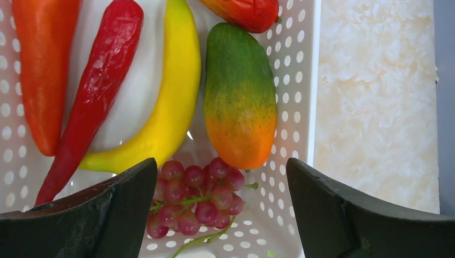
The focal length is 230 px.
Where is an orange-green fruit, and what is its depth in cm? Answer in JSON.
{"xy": [239, 94], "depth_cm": 17.2}
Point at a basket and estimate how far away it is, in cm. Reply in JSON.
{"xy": [263, 234], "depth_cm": 19.8}
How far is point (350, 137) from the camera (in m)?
0.28
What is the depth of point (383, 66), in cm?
28.9
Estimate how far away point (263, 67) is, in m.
0.19
